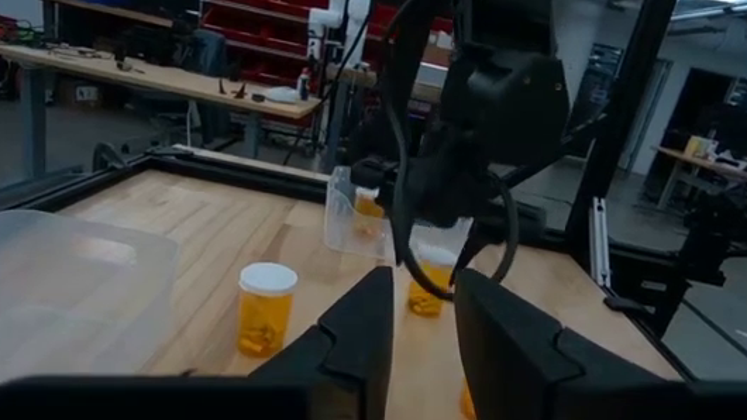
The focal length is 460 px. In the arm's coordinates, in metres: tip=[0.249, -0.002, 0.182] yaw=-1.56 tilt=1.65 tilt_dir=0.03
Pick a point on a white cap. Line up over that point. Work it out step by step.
White cap: pixel (267, 278)
Going straight down, the gripper lands: below the picture
Gap right in the picture: about -0.082 m
Gap up in the picture: about 0.237 m
Picture right, in the arm's axes = (cos(yaw), sin(yaw)) = (cos(-1.56), sin(-1.56)) = (0.011, -1.000)
Picture up, in the arm's axes = (-sin(yaw), cos(yaw)) = (1.000, 0.011)
Move = gap right * picture right + gap up * picture up = -0.082 * (0.011, -1.000) + 0.237 * (1.000, 0.011) = (0.236, 0.085) m
Goal = tip + move = (0.249, -0.002) + (0.236, 0.085) = (0.485, 0.083) m
Distance to move = sqrt(0.236^2 + 0.085^2) = 0.251 m
Already lined up (within 0.02 m)? 0.251 >= 0.02, so no
